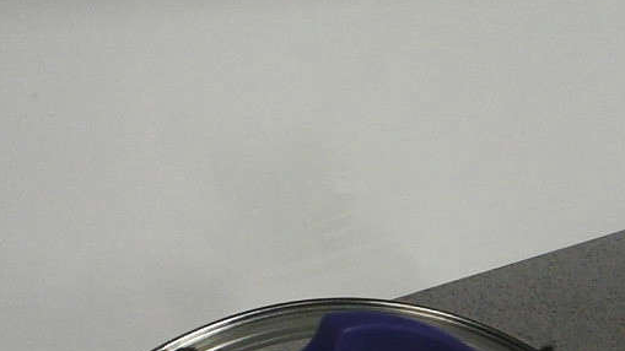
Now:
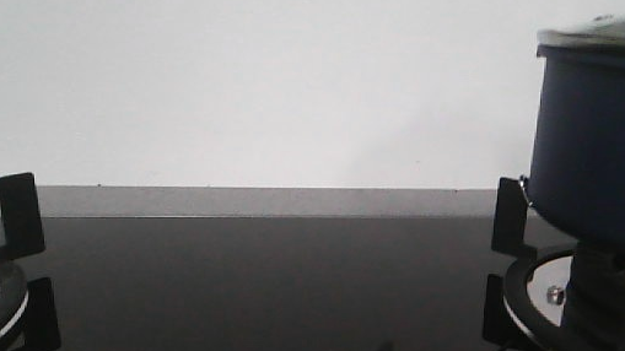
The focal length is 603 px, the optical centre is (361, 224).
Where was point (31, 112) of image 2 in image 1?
out of view
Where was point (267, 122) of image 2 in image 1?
out of view
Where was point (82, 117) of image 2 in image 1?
out of view
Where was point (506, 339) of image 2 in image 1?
out of view
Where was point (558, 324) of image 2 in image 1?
out of view
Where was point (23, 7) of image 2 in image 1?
out of view
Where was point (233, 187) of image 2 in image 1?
out of view
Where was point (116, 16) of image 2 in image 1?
out of view
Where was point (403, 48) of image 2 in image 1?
out of view
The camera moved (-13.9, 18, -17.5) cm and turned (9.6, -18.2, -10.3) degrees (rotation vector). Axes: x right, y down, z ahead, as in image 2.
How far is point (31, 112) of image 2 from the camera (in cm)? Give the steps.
Same point in image 1: out of view, so can't triangulate
Estimated depth ≈ 51.3 cm
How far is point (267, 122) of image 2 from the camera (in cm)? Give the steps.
Same point in image 1: out of view, so can't triangulate
Estimated depth ≈ 53.7 cm
